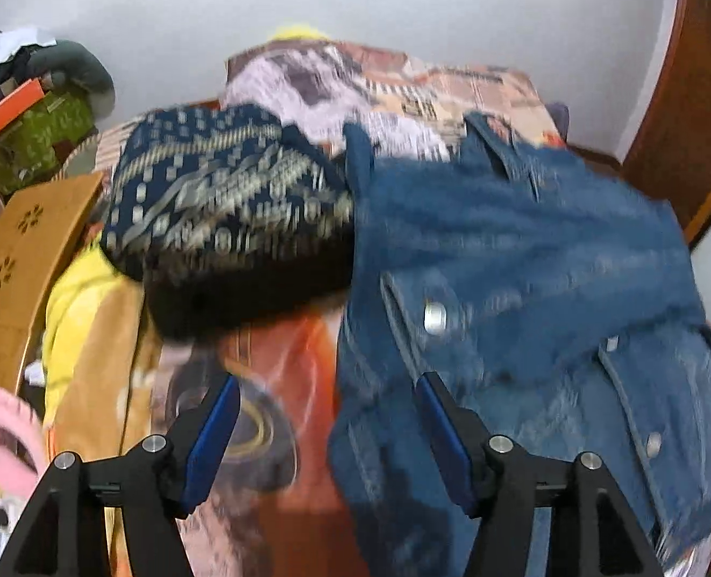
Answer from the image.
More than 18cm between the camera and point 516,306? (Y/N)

Y

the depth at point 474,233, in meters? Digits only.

0.287

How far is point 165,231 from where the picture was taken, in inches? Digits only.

7.6

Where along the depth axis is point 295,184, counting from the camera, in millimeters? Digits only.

227

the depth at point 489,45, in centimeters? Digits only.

114.6

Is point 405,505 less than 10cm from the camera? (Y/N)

N

